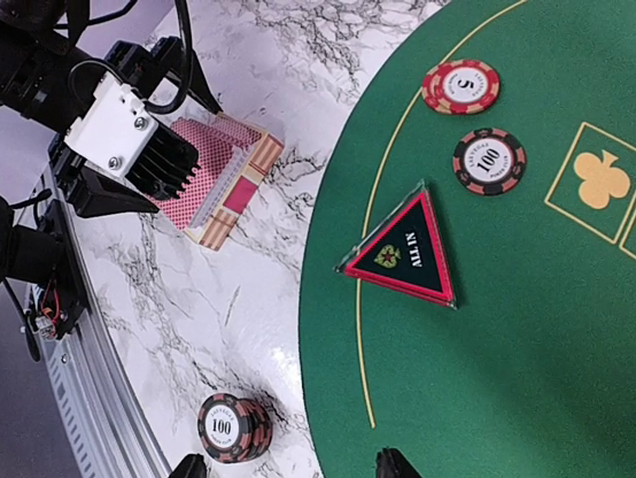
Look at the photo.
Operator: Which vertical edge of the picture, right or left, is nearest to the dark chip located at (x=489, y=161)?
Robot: right
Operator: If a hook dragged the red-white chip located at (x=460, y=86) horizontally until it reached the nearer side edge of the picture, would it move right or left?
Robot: right
